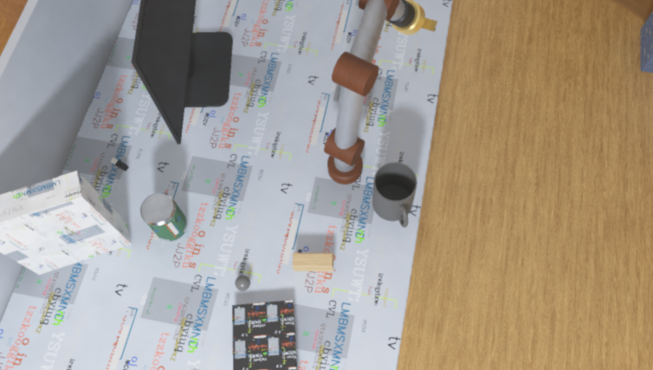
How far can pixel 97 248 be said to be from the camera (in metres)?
1.337

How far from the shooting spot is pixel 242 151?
57.46 inches

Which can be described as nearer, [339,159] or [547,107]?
[339,159]

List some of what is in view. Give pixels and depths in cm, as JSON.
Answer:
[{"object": "block", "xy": [313, 262], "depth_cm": 130.4}, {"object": "box", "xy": [49, 223], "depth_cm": 117.5}, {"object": "monitor", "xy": [173, 53], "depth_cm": 133.1}, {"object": "can", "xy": [164, 217], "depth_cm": 128.2}]

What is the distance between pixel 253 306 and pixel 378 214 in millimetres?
337

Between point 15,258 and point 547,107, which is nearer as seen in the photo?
point 15,258

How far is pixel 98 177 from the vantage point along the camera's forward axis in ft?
4.749

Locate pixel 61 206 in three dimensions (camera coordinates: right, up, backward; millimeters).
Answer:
(-481, -39, -1134)

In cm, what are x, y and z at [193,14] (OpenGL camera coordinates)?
(-32.4, 41.6, -151.2)

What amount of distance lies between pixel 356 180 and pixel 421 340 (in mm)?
806

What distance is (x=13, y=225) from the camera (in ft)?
3.729

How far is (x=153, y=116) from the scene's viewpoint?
1.507m

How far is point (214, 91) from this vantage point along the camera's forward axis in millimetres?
1518

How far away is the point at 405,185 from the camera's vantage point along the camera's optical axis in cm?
138.3

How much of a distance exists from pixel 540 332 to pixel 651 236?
0.526 metres

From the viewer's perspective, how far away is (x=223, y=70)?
1.541 meters

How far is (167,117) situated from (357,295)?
1.781 ft
